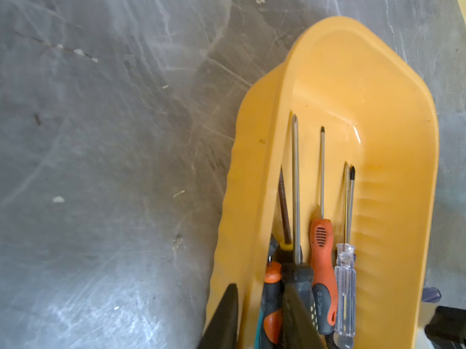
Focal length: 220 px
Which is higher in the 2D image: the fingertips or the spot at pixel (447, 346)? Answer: the fingertips
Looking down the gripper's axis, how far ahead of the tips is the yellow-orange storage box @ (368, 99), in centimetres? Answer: 12.9 cm
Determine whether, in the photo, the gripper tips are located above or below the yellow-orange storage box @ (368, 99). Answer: below
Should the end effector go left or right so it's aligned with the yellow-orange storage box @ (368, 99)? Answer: right
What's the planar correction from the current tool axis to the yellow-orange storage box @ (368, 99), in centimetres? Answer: right 9.2 cm, up 5.5 cm
